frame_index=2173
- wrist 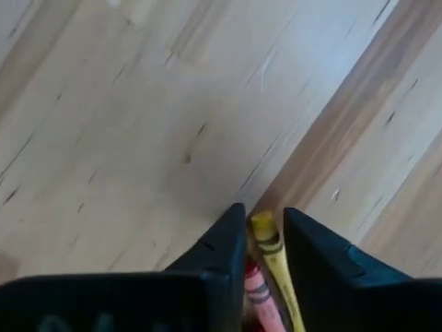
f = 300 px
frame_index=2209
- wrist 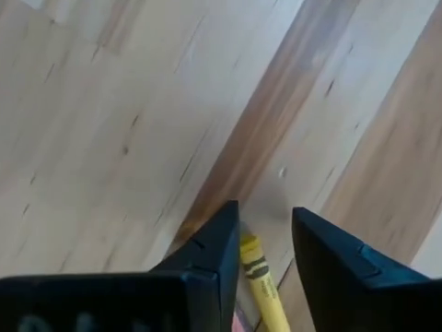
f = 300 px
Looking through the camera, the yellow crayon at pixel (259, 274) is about 111 millimetres away.
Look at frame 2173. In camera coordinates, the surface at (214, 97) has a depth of 104 millimetres.
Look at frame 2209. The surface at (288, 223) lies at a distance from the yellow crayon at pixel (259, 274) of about 22 millimetres.
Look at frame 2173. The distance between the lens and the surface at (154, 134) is 105 millimetres.
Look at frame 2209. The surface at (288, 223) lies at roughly 112 millimetres from the camera.
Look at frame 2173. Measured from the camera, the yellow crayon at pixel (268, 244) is 109 millimetres away.
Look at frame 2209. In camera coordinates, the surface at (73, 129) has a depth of 109 millimetres.
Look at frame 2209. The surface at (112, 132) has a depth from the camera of 109 millimetres.
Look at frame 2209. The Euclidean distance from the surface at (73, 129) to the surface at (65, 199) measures 25 millimetres.
